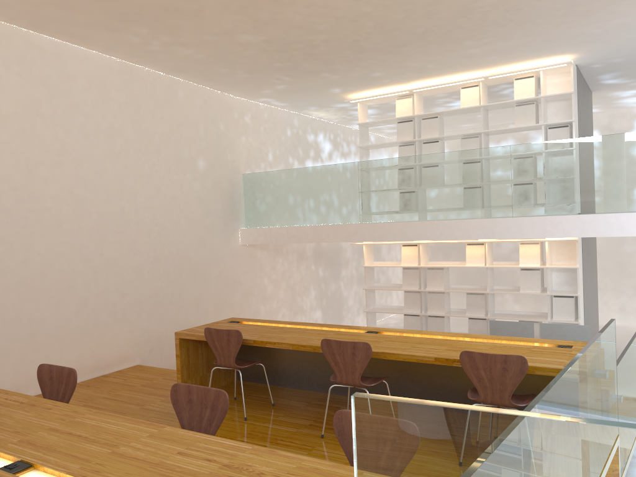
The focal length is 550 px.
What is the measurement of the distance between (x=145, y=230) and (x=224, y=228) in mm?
1354

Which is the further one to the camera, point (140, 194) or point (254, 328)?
point (140, 194)

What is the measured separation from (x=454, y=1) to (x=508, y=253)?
7065 mm

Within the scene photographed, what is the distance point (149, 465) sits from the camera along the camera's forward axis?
2066 mm

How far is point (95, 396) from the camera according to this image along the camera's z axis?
16.4 ft

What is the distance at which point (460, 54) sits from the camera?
6.16m

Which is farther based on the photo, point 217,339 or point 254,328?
point 254,328

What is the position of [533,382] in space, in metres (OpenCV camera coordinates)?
(1.52, 1.02, 3.90)

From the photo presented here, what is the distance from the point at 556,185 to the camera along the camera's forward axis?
221 inches

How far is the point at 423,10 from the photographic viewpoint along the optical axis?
5.02 meters

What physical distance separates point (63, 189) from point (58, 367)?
2618mm

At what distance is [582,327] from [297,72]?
4.26 metres

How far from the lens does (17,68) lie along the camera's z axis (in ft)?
16.6

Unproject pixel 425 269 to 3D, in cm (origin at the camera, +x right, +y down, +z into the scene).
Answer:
(150, 43, 771)

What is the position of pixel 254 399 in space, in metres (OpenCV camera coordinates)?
(-0.54, 1.38, 4.73)

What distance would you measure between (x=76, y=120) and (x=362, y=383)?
3.96 metres

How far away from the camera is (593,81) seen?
7657mm

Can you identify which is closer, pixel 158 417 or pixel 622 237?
pixel 158 417

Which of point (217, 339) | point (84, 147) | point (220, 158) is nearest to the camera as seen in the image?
point (217, 339)

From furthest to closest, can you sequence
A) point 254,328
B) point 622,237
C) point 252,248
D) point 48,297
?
point 622,237
point 252,248
point 48,297
point 254,328

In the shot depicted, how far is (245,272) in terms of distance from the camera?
777 cm

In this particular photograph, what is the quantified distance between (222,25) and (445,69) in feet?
9.41

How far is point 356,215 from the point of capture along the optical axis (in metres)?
6.83
